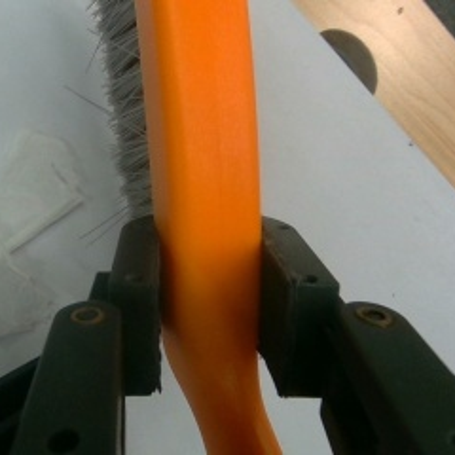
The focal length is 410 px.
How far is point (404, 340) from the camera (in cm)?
6.5
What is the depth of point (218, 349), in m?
0.091
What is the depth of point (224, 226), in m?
0.087
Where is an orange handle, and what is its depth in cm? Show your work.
Position in the image: (203, 190)
Endpoints: (159, 231), (260, 223)
Size in the image = sqrt((260 - 159)^2 + (231 - 223)^2) = 101 px
True size: about 2.2 cm
Depth = focal length * true size / size in the image = 410 * 2.2 / 101 = 8.9 cm
